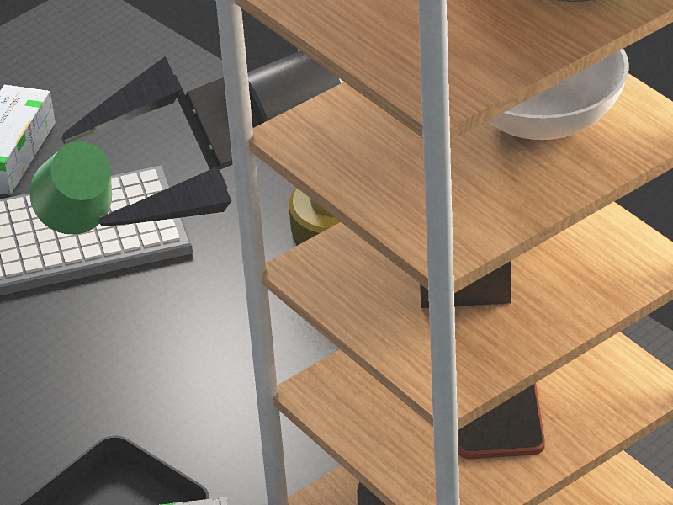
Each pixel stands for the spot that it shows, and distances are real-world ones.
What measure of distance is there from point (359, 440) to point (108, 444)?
280 millimetres

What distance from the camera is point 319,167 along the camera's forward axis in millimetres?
1700

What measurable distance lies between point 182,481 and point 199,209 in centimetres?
23.1

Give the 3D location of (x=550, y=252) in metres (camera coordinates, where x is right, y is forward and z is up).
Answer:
(0.165, 1.817, 0.000)

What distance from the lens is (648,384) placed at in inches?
74.33

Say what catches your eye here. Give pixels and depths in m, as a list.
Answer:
- cup (72, 188): 1.925 m

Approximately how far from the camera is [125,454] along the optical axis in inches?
80.40

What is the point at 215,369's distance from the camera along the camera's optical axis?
2.134 m

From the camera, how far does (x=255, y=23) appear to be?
394.6 centimetres

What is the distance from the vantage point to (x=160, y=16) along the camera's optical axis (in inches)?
156.53

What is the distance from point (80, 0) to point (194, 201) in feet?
2.261

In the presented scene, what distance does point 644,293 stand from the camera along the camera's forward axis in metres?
1.775

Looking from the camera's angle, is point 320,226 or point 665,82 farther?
point 665,82

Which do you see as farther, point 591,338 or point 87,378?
point 87,378

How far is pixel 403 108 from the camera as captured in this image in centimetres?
153.1

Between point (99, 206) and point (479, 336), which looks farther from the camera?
point (99, 206)

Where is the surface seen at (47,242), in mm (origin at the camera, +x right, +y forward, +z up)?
(-276, 2257, 9)
